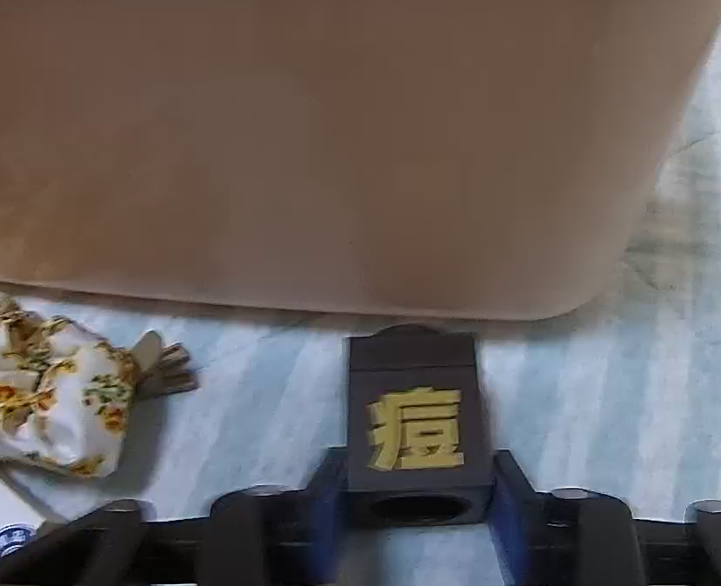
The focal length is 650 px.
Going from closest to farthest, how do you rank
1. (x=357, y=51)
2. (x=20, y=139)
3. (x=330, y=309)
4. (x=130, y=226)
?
(x=357, y=51) < (x=20, y=139) < (x=130, y=226) < (x=330, y=309)

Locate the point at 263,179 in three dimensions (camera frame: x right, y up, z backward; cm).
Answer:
(-2.1, 2.5, -13.9)

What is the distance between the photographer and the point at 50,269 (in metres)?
0.180

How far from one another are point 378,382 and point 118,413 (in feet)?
0.217

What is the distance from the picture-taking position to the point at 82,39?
0.361 feet

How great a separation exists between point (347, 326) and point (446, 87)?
0.291ft

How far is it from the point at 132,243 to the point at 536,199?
10.1 centimetres

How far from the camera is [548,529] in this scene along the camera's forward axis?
0.091 m

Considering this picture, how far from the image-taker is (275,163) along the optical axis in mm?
134

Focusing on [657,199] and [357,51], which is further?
[657,199]

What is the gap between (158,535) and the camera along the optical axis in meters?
0.086

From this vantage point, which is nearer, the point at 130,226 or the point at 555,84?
the point at 555,84

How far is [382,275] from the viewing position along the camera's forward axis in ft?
0.533

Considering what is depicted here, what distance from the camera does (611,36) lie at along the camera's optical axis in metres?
0.100

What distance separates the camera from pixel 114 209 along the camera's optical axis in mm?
153

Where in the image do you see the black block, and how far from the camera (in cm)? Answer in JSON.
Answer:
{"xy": [417, 418], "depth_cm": 12.6}

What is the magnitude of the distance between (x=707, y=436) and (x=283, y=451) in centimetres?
11.6

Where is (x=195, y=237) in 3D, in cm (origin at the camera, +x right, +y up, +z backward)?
(-4.1, 1.4, -15.8)
